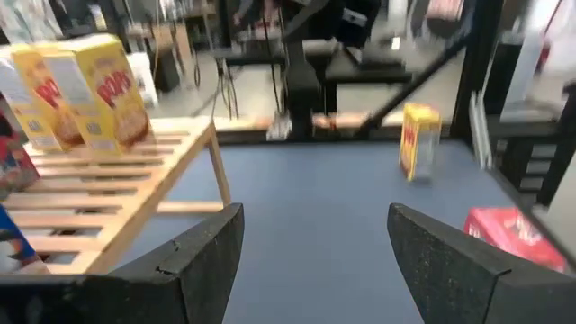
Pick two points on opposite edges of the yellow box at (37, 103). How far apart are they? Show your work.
Physical span ≈ 12.2 cm
Opposite edges: (20, 44), (51, 150)
Span in pixels = √((51 - 20)² + (150 - 44)²) = 110 px
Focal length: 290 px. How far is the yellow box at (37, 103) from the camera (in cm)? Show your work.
Distance = focal length × physical span / span in pixels = 290 × 12.2 / 110 = 32.2 cm
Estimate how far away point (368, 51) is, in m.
1.125
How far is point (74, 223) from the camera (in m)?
0.243
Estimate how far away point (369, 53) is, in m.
1.092
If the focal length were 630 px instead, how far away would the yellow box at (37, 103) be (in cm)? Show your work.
Distance = focal length × physical span / span in pixels = 630 × 12.2 / 110 = 69.9 cm
